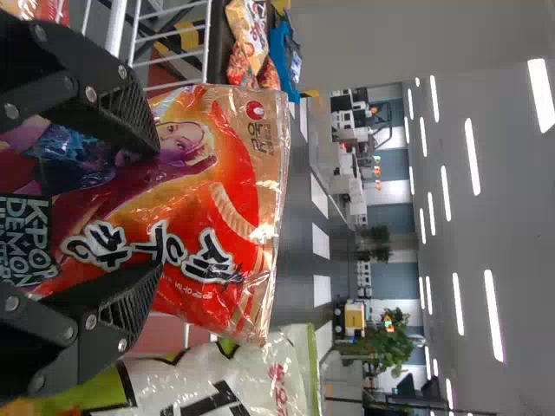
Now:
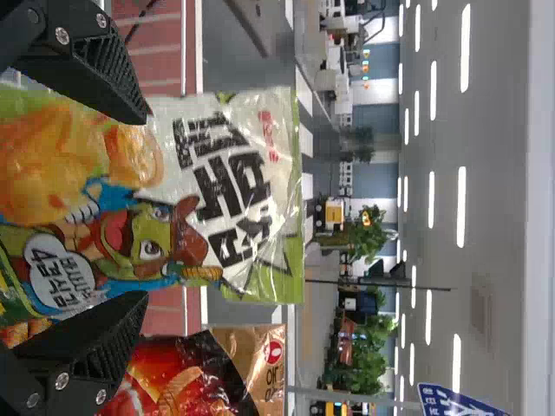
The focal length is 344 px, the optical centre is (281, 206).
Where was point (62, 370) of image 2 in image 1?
on the gripper
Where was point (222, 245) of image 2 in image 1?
out of view
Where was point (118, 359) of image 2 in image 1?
on the gripper
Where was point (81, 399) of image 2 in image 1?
on the gripper
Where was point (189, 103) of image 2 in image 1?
[185, 375]
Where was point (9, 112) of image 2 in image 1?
out of view
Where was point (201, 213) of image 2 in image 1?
out of view
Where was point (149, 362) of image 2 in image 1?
out of view
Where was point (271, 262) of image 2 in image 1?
out of view
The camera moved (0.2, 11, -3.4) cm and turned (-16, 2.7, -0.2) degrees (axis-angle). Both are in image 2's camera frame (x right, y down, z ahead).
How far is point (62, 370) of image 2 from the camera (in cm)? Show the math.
Same point in image 1: it moves with the camera, so can't triangulate
Depth ≈ 9.3 cm
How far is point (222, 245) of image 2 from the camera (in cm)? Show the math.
Same point in image 1: out of view, so can't triangulate
Depth ≈ 21.9 cm
